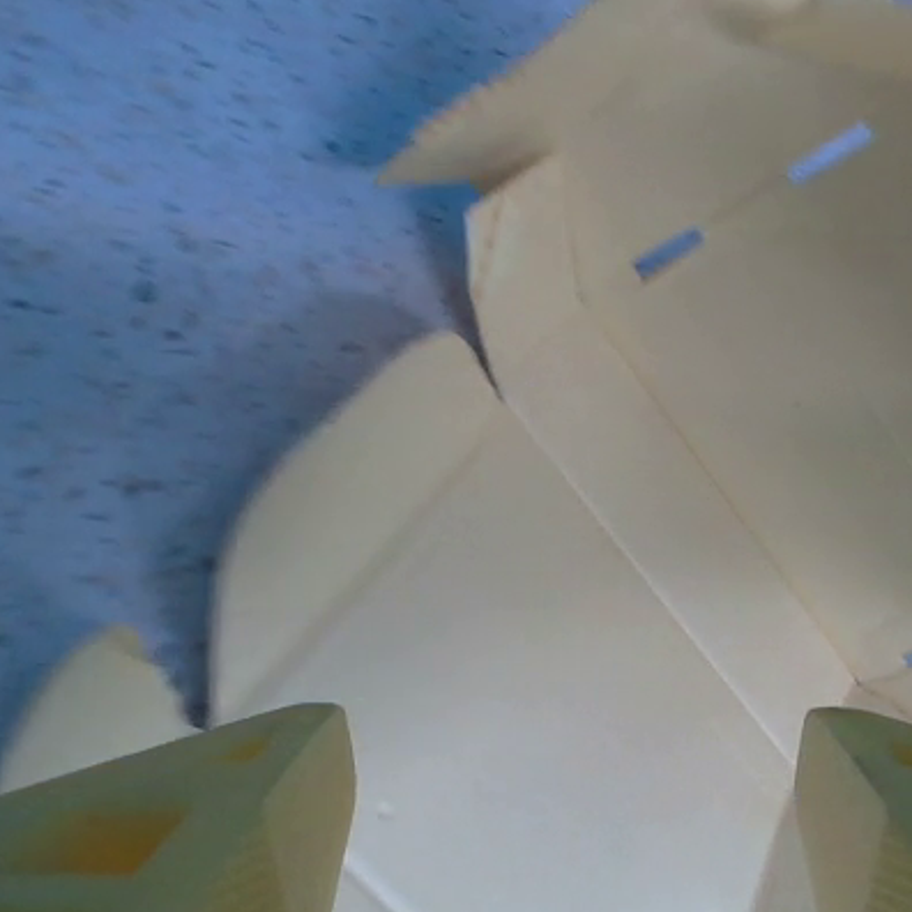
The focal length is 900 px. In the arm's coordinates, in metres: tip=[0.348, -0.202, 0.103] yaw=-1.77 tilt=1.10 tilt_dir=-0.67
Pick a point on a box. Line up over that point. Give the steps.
Box: pixel (816, 378)
Spot straight below the gripper: (223, 785)
Gap right in the image: about 0.114 m
Gap up in the image: about 0.101 m
Image right, in the arm's axes = (cos(yaw), sin(yaw)) = (cos(-1.77), sin(-1.77)) = (-0.198, -0.980)
Image up, in the arm's axes = (-sin(yaw), cos(yaw)) = (0.980, -0.198)
Move = gap right * image right + gap up * image up = 0.114 * (-0.198, -0.980) + 0.101 * (0.980, -0.198) = (0.076, -0.132) m
Goal = tip + move = (0.348, -0.202) + (0.076, -0.132) = (0.424, -0.334) m
Length of the move = sqrt(0.076^2 + (-0.132)^2) = 0.152 m
Lined up before moving (within 0.02 m)? 0.152 >= 0.02, so no
